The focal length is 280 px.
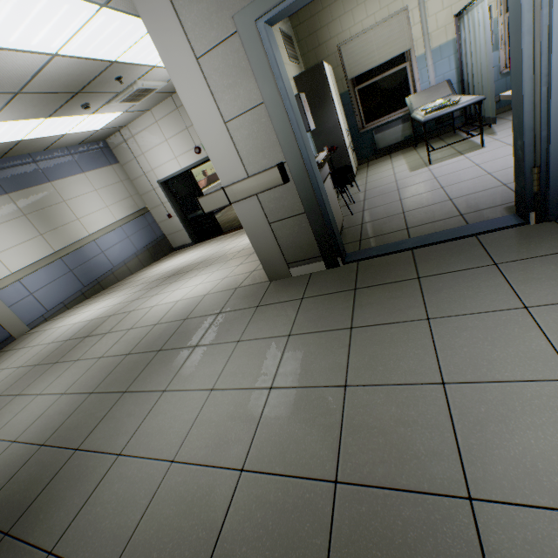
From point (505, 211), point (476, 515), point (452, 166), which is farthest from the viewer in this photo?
point (452, 166)

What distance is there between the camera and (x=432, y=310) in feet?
6.08

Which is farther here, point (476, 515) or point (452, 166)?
point (452, 166)

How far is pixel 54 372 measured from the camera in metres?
3.49

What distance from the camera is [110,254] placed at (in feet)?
25.9

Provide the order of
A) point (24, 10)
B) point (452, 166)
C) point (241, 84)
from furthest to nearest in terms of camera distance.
point (452, 166) > point (24, 10) > point (241, 84)

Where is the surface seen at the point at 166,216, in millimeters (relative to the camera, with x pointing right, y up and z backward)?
(-3762, 2093, -9367)

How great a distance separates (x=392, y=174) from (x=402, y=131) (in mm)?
1963

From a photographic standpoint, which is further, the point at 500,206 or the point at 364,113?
the point at 364,113

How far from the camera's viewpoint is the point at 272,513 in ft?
4.00

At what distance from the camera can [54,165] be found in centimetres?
704

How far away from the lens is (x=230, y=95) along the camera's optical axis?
7.64 feet

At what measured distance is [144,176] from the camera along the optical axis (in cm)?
878

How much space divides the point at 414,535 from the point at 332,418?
22.0 inches

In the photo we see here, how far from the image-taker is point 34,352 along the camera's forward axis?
14.8ft

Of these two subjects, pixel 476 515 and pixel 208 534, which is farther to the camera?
pixel 208 534

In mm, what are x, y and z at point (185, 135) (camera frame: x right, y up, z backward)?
(-2593, 3968, -7719)

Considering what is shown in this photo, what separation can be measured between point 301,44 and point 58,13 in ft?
15.4

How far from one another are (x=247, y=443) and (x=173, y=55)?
290 cm

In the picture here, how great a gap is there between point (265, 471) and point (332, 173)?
14.3 feet

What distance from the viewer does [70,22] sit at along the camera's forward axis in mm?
3107

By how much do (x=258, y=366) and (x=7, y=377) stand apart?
4321mm

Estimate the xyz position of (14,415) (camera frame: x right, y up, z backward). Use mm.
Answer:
(-2793, -1440, -2945)
